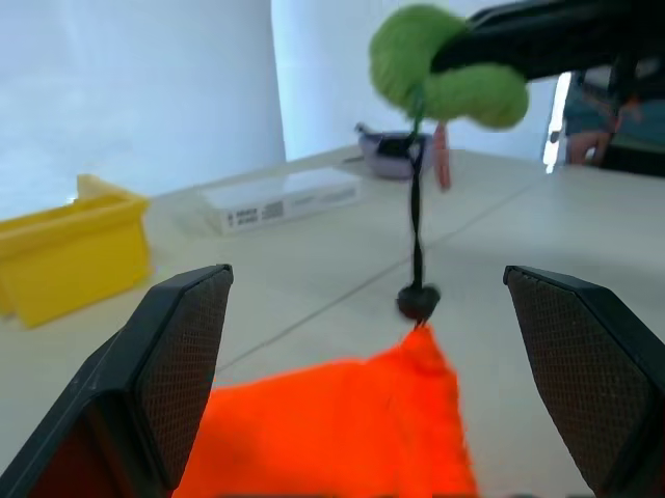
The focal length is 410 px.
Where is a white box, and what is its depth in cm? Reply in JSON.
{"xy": [266, 201], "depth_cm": 47.0}
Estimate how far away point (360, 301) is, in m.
0.331
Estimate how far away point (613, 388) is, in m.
0.065
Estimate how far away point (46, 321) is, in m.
0.314
